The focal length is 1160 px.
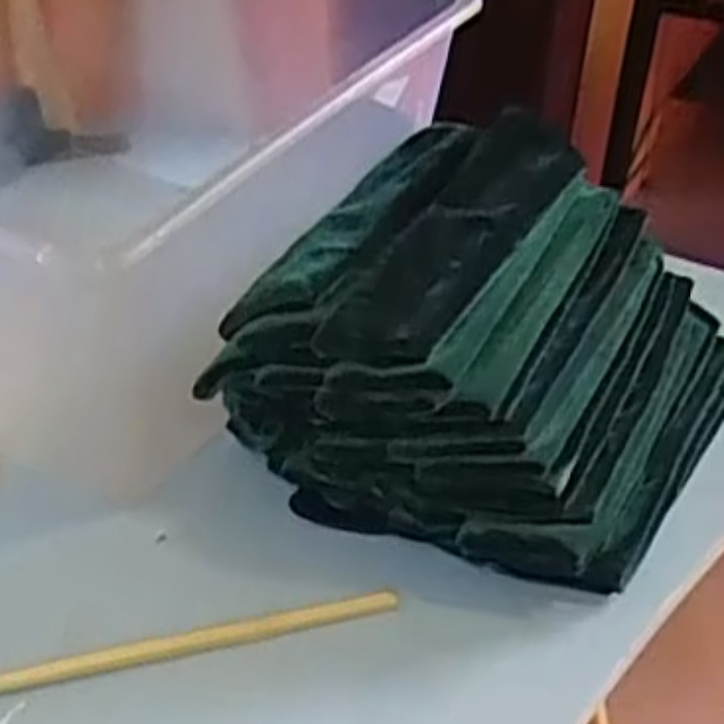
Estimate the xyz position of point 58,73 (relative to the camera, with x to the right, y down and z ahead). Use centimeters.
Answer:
(-19.4, -18.4, 73.0)

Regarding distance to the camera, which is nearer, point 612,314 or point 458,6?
point 612,314

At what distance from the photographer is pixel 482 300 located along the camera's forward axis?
455mm

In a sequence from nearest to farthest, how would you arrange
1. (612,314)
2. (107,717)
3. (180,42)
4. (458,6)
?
(107,717), (612,314), (458,6), (180,42)

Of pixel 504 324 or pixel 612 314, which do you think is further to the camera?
pixel 612 314

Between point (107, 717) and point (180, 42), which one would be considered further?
point (180, 42)

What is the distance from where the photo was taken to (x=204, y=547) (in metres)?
0.477

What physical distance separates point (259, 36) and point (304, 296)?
0.287 metres

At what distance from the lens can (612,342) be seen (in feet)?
1.629

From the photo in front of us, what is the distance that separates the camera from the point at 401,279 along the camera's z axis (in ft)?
1.501

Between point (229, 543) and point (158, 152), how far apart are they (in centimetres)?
31.6

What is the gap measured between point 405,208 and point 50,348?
0.166 meters

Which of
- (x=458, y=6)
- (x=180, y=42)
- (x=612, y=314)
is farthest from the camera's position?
(x=180, y=42)

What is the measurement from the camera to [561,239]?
500mm

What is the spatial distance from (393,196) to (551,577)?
6.77 inches

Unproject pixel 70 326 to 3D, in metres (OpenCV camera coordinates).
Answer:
(-0.127, -0.016, 0.496)

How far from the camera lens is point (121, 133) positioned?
0.754 meters

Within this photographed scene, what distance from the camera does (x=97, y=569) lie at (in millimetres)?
463

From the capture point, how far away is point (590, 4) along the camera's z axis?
70.81 inches

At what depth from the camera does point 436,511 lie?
1.537ft

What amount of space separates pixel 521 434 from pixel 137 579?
164 mm

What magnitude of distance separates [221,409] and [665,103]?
1.342 metres

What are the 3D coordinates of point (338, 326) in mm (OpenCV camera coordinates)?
(-9, -13, 442)
